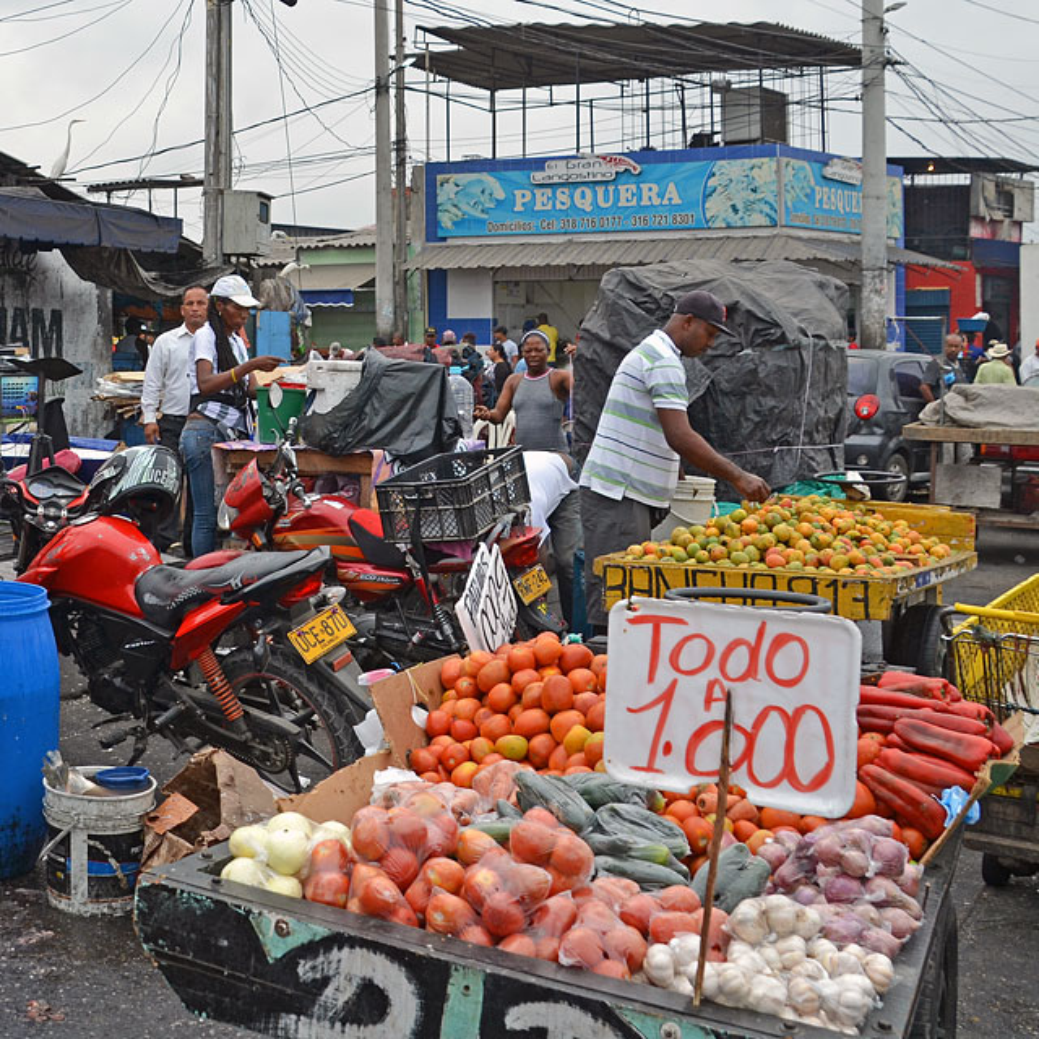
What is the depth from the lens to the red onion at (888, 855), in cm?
301.8
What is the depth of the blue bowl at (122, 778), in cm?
493.8
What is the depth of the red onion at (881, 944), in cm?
275.0
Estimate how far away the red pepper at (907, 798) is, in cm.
348.2
